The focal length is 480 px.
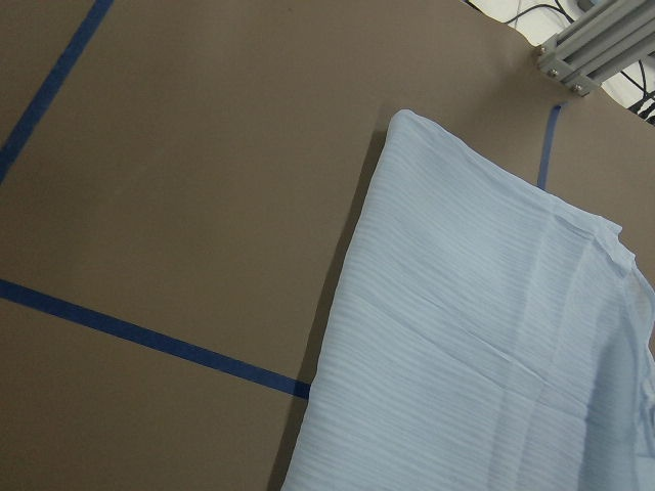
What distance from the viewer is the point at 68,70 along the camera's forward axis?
0.316 metres

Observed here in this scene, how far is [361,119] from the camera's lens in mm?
394

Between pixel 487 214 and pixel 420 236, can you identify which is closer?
pixel 420 236

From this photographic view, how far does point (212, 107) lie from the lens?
34.7 centimetres

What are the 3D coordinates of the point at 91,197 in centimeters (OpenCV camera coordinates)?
(-15.0, -3.2, 30.2)

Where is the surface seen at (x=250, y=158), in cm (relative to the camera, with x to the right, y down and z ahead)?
(-5.7, -6.6, 34.8)

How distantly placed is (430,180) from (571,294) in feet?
0.553

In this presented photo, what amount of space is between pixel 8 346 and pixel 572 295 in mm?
433

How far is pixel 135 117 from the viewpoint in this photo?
32.5 cm

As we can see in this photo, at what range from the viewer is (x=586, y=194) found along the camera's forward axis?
46.9cm

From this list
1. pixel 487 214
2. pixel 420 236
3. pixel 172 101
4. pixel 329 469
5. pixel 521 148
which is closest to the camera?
pixel 329 469

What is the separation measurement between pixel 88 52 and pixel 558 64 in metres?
0.421

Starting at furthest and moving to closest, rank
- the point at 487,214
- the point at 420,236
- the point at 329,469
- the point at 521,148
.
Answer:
the point at 521,148 > the point at 487,214 > the point at 420,236 > the point at 329,469

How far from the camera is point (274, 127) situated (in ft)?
1.188

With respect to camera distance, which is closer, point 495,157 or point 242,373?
point 242,373

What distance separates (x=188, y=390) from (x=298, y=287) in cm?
9.8

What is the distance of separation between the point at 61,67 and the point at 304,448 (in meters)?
0.298

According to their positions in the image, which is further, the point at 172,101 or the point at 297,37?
the point at 297,37

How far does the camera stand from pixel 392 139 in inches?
15.28

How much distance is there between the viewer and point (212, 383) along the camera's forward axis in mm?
301

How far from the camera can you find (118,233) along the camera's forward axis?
0.303 m

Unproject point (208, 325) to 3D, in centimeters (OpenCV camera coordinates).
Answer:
(-7.8, 5.0, 30.9)

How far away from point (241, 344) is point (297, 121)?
0.575 ft
